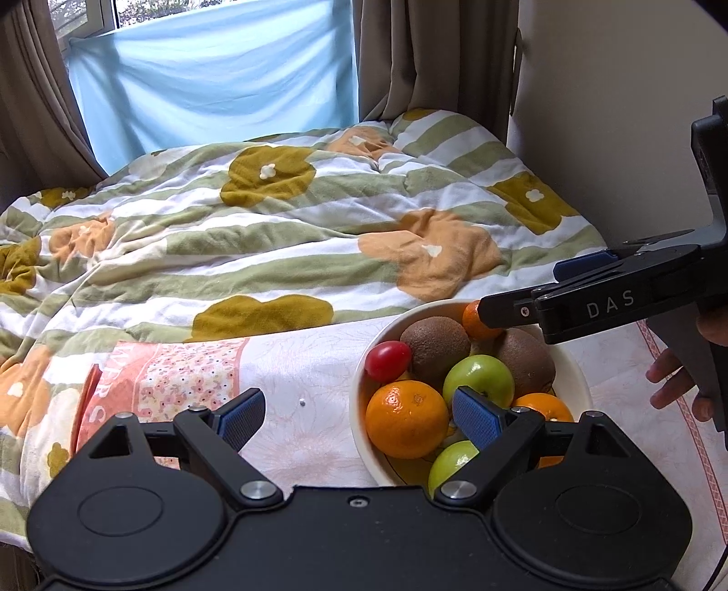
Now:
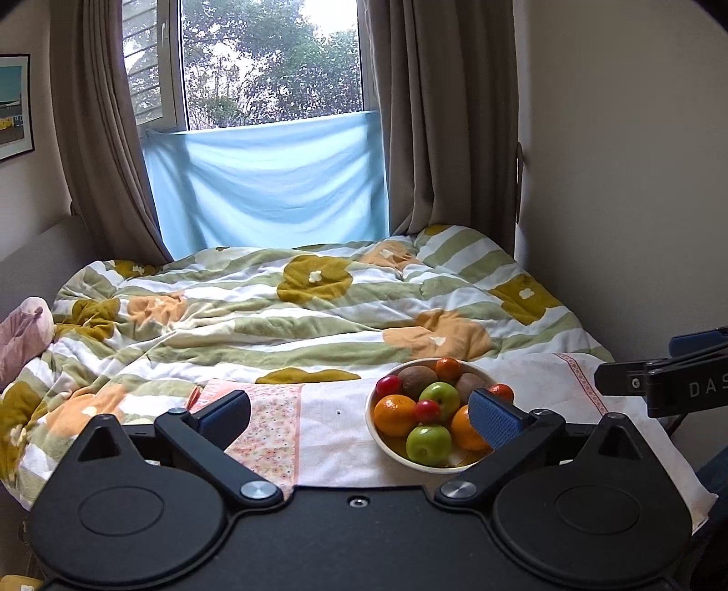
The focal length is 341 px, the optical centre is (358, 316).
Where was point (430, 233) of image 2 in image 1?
[410, 118]
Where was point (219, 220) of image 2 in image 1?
[157, 122]
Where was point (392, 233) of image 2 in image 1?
[363, 119]
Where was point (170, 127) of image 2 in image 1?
[96, 30]
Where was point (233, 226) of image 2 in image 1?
[174, 126]
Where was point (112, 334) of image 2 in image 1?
[34, 282]
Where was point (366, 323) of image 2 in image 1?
[334, 226]
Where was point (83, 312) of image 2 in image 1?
[6, 262]
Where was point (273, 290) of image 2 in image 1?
[216, 193]
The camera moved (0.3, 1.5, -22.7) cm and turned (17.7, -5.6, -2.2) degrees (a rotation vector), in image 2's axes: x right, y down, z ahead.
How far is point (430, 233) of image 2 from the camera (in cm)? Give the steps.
Same point in image 1: (410, 118)
Lens distortion: too large to triangulate
Depth: about 135.3 cm
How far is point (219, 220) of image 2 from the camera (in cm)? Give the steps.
Same point in image 1: (157, 122)
Lens distortion: too large to triangulate
Depth: about 154.9 cm
